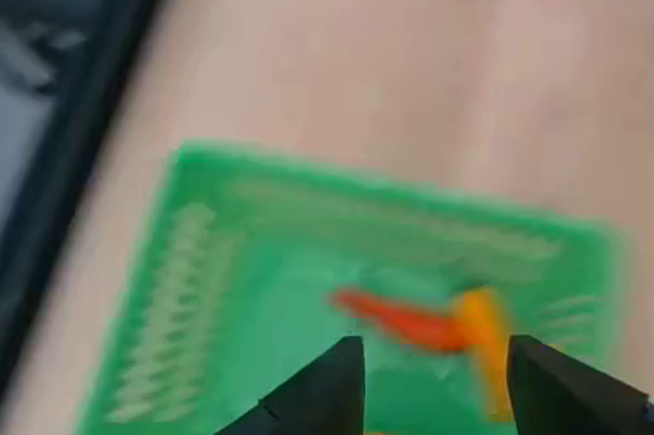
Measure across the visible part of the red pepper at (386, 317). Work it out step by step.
Real span ≈ 5.5 cm
Opposite edges: (336, 304), (466, 340)
Span in the image = √((466 − 336)² + (340 − 304)²) = 135 px
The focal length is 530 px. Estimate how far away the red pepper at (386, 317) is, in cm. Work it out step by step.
Depth = focal length × real span ÷ span in the image = 530 × 5.5 ÷ 135 = 21.6 cm
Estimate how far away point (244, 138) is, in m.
0.239
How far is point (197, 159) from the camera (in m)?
0.176
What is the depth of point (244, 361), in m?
0.214
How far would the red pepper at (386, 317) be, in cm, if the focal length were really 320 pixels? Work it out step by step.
Depth = focal length × real span ÷ span in the image = 320 × 5.5 ÷ 135 = 13.0 cm
